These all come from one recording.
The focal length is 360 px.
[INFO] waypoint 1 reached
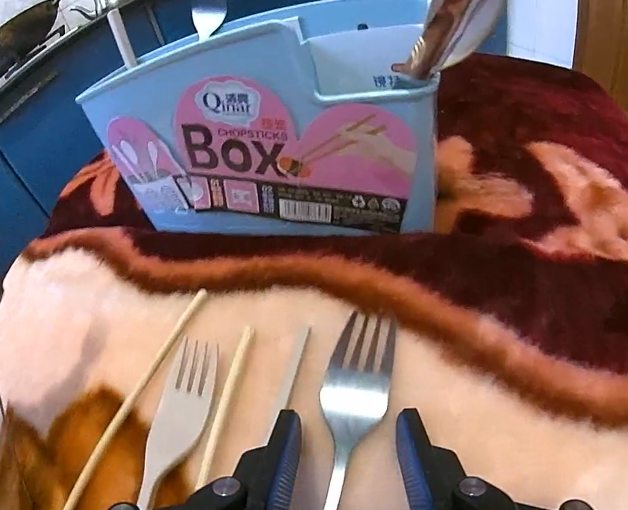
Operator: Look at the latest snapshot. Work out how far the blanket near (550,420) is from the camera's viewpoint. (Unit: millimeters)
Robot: roughly 97mm
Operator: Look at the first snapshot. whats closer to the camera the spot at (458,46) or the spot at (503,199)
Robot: the spot at (458,46)
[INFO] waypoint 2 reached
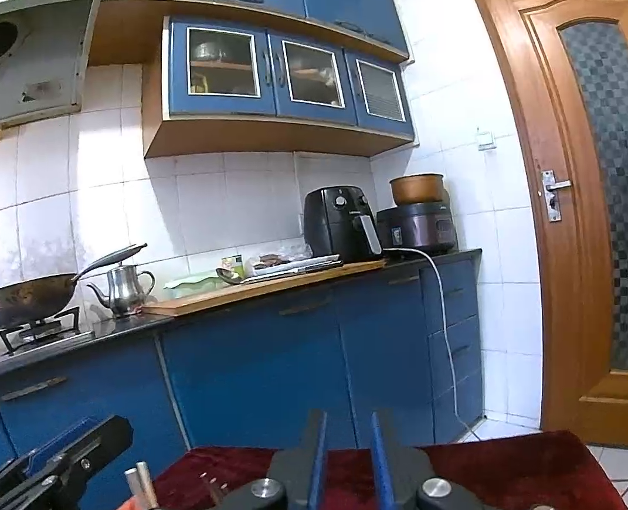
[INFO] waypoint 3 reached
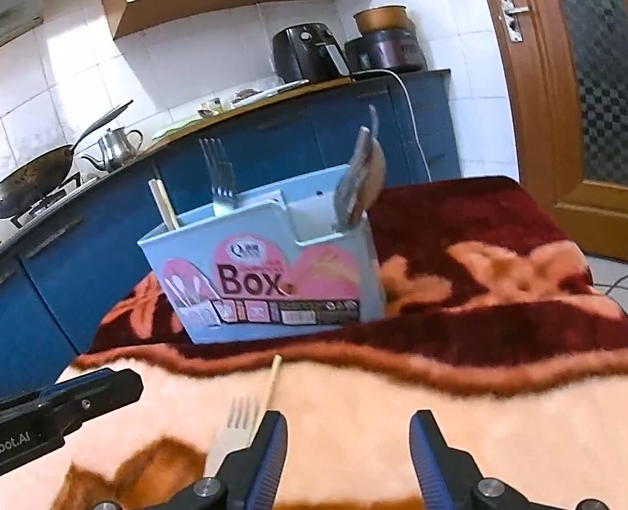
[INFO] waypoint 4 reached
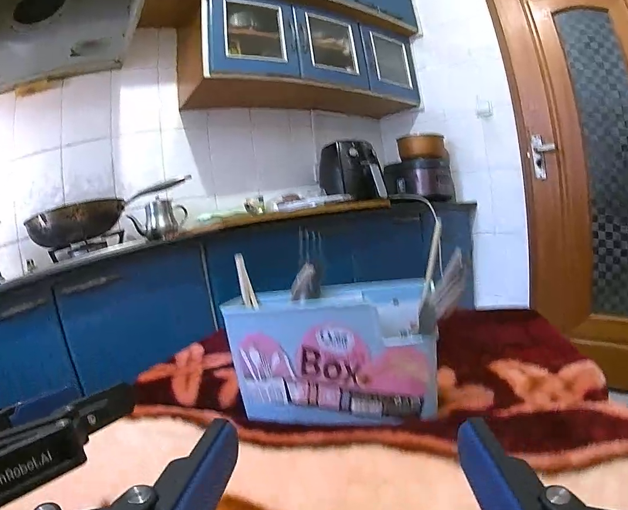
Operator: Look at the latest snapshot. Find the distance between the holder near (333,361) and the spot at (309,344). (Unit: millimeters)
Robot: roughly 25mm
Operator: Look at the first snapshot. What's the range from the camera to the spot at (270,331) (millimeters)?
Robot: roughly 151mm
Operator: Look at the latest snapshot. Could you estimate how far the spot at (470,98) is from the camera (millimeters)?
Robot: roughly 1473mm
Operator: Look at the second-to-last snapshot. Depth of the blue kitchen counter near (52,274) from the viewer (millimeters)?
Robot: roughly 658mm
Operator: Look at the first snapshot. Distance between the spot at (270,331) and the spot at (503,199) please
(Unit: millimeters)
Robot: roughly 151mm
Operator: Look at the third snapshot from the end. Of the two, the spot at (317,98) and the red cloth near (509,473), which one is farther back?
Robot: the spot at (317,98)
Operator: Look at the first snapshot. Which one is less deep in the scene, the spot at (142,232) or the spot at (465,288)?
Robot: the spot at (465,288)
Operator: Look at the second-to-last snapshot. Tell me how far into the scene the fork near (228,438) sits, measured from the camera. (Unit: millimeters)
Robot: roughly 202mm
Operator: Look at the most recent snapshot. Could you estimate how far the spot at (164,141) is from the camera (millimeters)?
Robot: roughly 1279mm
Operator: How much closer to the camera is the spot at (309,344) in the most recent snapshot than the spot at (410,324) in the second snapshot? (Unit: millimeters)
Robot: 827mm
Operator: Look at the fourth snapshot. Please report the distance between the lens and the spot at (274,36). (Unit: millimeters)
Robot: roughly 1199mm
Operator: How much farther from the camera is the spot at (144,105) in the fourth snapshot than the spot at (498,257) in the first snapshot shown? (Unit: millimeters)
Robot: 1074mm
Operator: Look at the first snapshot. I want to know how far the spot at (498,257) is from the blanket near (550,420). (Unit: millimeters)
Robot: roughly 77mm
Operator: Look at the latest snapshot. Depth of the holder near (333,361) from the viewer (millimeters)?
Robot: roughly 287mm
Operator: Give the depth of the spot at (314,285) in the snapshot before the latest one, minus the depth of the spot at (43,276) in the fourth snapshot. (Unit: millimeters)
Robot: -363mm
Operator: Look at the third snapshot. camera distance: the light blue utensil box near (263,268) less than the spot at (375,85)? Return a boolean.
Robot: true
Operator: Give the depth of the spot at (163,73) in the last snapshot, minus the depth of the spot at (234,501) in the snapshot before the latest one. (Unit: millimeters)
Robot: 1192mm
